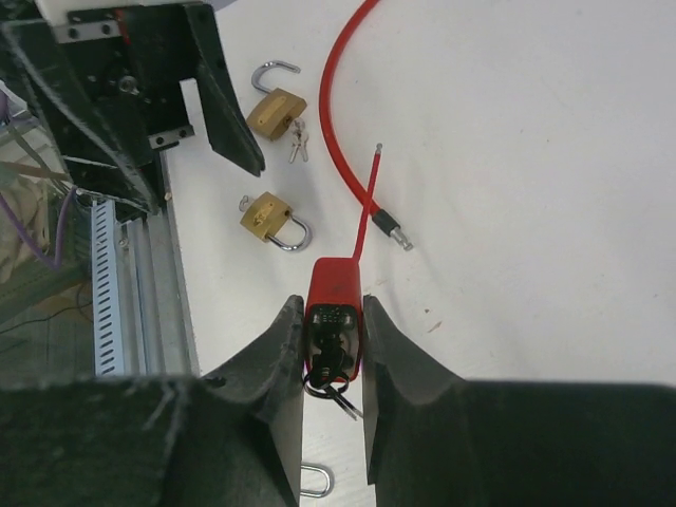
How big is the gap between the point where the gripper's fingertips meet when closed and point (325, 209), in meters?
0.31

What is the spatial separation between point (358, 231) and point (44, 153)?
73.4 centimetres

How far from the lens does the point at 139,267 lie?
1.627ft

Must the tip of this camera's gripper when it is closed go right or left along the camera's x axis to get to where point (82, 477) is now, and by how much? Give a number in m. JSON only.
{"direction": "left", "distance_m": 0.017}

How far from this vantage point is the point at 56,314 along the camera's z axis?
2.760 ft

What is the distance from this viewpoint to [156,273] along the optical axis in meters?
0.48

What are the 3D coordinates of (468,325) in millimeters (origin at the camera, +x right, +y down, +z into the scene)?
(112, 60, 356)

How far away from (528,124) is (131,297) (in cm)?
47.9

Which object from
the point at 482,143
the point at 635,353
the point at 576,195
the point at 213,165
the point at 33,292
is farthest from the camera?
the point at 33,292

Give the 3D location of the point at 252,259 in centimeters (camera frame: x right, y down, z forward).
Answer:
(-9.5, 0.3, 44.9)

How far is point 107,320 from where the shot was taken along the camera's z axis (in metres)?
0.48

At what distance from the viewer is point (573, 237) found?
36.0 centimetres

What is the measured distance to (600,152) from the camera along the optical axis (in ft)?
1.25

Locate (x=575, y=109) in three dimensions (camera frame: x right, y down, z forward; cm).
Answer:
(23.6, -14.7, 40.8)

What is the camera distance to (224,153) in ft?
1.04

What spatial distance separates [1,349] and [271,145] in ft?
2.16

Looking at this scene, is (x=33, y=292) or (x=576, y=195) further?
(x=33, y=292)

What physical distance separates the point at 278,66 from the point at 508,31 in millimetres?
294

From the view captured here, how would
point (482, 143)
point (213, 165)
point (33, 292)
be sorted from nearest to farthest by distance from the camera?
point (482, 143) < point (213, 165) < point (33, 292)

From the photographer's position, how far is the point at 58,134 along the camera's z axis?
255 millimetres

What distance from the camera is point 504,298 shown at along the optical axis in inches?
14.04

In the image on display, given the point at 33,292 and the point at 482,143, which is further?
the point at 33,292

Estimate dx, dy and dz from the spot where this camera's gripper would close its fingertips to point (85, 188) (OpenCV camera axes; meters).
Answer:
(-0.169, -0.063, 0.123)

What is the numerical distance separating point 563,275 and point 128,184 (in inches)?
13.45

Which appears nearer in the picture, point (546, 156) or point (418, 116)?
point (546, 156)

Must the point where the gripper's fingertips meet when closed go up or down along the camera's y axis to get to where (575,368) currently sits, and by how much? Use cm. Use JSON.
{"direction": "down", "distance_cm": 7.0}

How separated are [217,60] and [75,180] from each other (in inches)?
5.01
